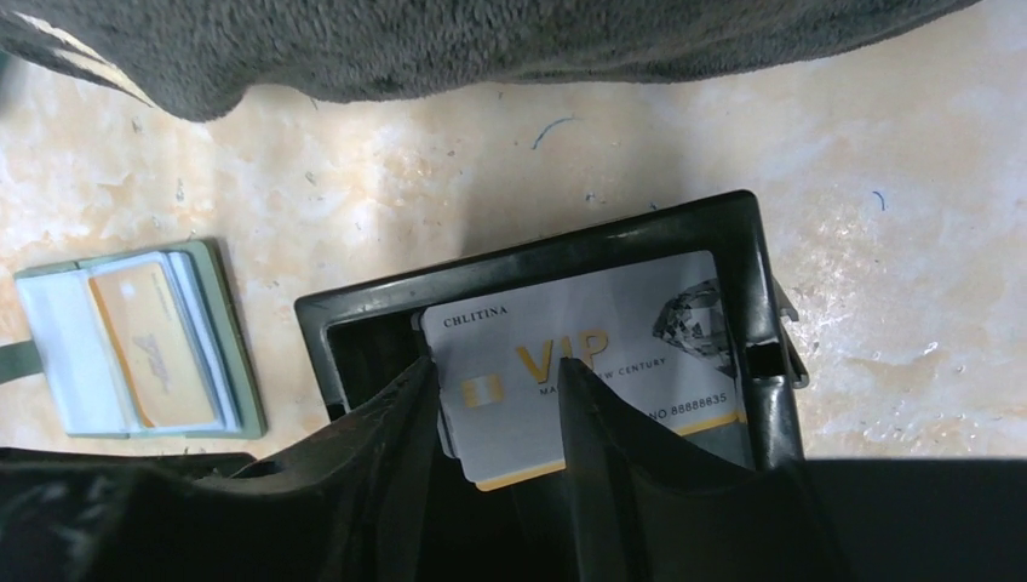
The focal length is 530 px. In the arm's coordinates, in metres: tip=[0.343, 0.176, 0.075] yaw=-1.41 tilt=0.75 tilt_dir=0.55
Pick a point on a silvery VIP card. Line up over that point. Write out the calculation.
Silvery VIP card: at (632, 318)
Where the gripper would land: (499, 366)
Error right in the image ~ 0.036 m
Error up in the image ~ 0.017 m
Image right, in the arm's axes = (cos(yaw), sin(yaw)) = (cos(-1.41), sin(-1.41)) = (0.160, -0.987)
Image up, in the arm's axes = (-sin(yaw), cos(yaw)) = (0.987, 0.160)
Move = error right * image right + error up * image up = 0.036 * (0.160, -0.987) + 0.017 * (0.987, 0.160) = (0.023, -0.033) m
New position = tip + move = (0.343, 0.176) + (0.023, -0.033) = (0.366, 0.143) m
Length of the move = sqrt(0.023**2 + (-0.033)**2) = 0.040 m
Lined up before moving (within 0.02 m)? 0.040 >= 0.02, so no
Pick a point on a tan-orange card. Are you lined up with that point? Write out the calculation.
Tan-orange card: at (133, 297)
Where the gripper would land: (499, 366)
Error right in the image ~ -0.216 m
Error up in the image ~ -0.003 m
Image right, in the arm's axes = (cos(yaw), sin(yaw)) = (cos(-1.41), sin(-1.41)) = (0.160, -0.987)
Image up, in the arm's axes = (-sin(yaw), cos(yaw)) = (0.987, 0.160)
Move = error right * image right + error up * image up = -0.216 * (0.160, -0.987) + (-0.003) * (0.987, 0.160) = (-0.038, 0.213) m
New position = tip + move = (0.343, 0.176) + (-0.038, 0.213) = (0.305, 0.389) m
Length of the move = sqrt((-0.038)**2 + 0.213**2) = 0.216 m
Lined up (within 0.02 m)? 0.216 >= 0.02, so no
